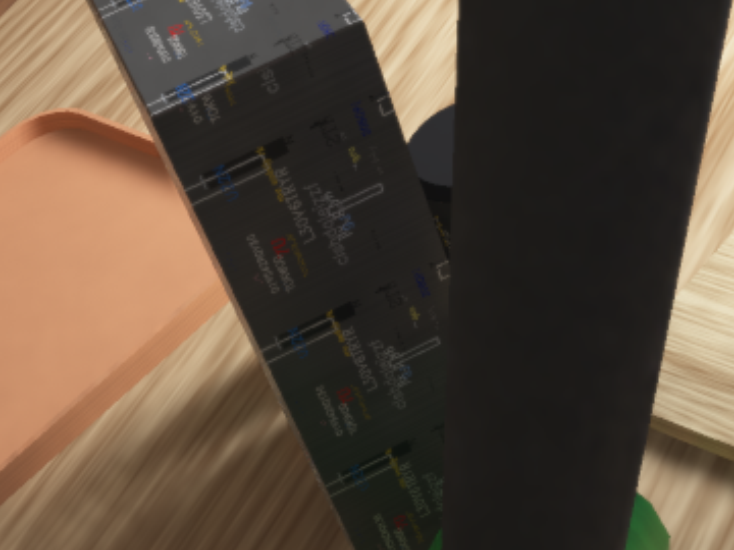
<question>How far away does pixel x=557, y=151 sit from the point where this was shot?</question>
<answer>0.300 metres</answer>
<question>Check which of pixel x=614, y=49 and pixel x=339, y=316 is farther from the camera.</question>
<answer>Pixel x=339, y=316</answer>
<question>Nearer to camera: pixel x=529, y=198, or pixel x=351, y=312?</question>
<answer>Pixel x=529, y=198</answer>
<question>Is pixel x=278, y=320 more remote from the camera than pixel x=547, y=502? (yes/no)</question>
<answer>Yes</answer>
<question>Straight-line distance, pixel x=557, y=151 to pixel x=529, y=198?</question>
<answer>0.014 metres</answer>
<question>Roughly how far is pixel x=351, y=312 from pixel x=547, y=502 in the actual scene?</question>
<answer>0.097 metres</answer>
